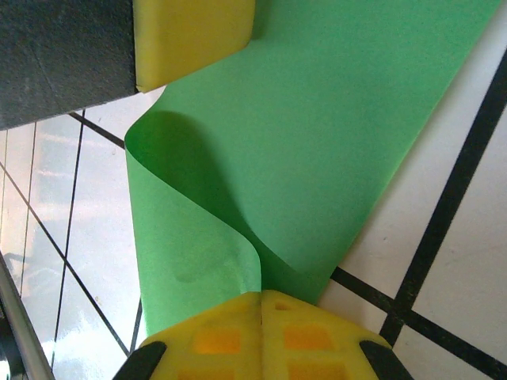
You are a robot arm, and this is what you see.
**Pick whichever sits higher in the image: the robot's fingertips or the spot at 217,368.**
the robot's fingertips

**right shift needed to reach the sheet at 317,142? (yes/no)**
yes

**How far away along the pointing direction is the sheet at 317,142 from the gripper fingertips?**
roughly 1.5 cm

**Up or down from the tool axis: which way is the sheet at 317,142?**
up

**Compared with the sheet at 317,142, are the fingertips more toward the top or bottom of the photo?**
bottom

